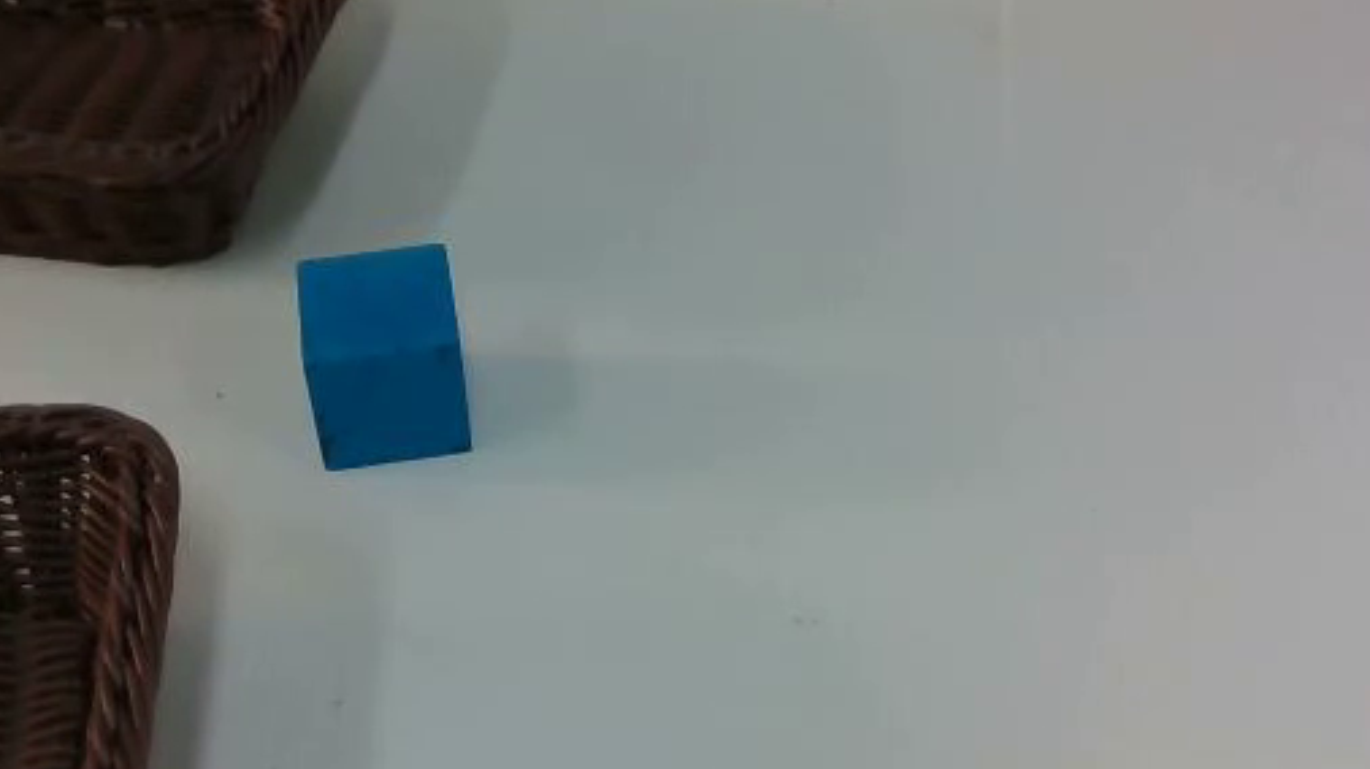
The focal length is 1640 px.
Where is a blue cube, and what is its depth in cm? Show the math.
Position in the image: (383, 350)
Edge pixels: (367, 254), (396, 458)
Apparent span = √((396 - 367)² + (458 - 254)²) = 206 px
Physical span ≈ 6.6 cm
Distance = focal length × physical span / apparent span = 1640 × 6.6 / 206 = 52.5 cm
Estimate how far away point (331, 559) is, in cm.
51.2
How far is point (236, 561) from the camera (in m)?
0.513
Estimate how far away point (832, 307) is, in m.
0.575
